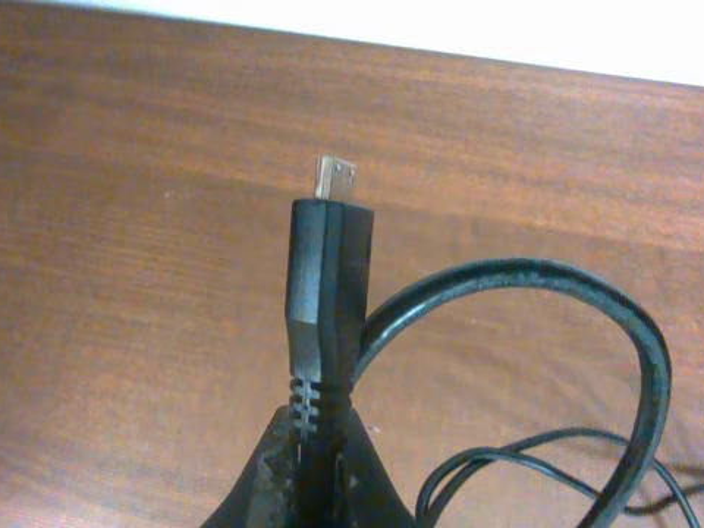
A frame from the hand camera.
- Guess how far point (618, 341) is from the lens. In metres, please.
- ~0.371 metres
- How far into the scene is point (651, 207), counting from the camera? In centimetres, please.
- ~39.6 centimetres
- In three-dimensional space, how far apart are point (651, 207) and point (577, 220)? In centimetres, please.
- ~6.2 centimetres
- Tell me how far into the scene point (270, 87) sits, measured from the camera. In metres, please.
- ~0.423 metres
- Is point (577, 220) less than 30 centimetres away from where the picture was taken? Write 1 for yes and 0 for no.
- 0
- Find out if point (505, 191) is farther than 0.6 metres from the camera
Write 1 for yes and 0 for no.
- 0
